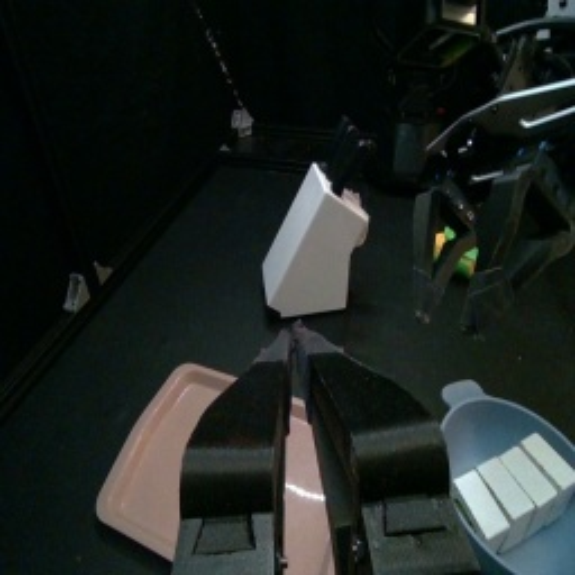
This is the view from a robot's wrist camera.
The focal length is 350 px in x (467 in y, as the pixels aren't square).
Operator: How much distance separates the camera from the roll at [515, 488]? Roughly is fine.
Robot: about 0.29 m
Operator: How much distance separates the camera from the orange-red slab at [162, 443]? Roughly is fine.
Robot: about 0.39 m
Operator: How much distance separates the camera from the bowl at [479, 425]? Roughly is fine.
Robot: about 0.34 m
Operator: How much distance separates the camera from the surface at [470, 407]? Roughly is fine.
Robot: about 0.34 m
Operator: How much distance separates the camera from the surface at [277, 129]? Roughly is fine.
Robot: about 0.93 m
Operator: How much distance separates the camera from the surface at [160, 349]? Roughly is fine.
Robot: about 0.49 m
